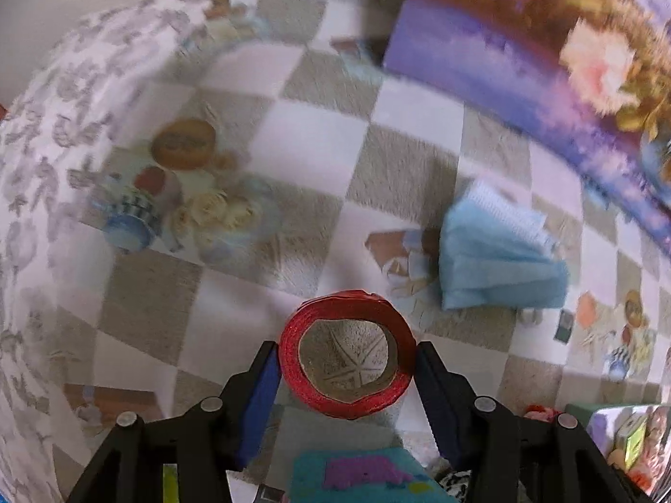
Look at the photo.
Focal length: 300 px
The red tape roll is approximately 5.5 cm in width.
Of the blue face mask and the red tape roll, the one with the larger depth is the blue face mask.
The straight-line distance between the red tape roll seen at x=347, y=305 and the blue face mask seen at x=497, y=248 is 9.9 cm.
